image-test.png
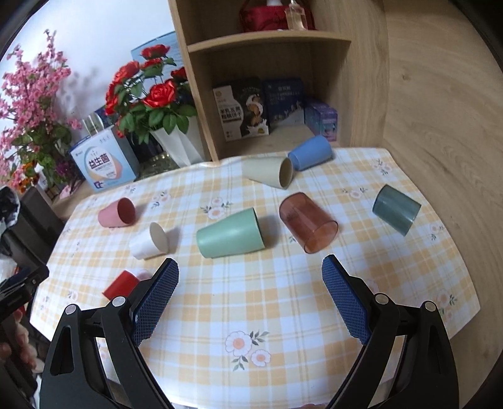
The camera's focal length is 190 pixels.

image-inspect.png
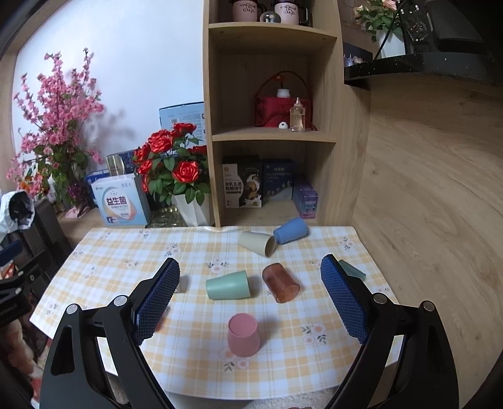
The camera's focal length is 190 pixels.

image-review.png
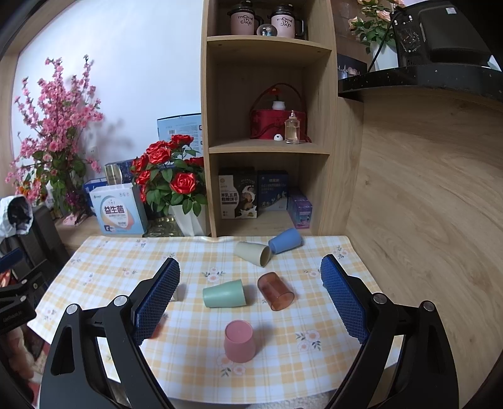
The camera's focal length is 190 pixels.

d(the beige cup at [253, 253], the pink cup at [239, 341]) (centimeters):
33
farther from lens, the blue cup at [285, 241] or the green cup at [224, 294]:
blue cup
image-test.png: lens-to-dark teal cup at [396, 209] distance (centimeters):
28
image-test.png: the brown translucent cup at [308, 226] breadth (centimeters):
7
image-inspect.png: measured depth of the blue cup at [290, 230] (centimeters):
65
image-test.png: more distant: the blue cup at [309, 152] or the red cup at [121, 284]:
blue cup
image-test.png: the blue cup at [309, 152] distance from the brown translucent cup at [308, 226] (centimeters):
24
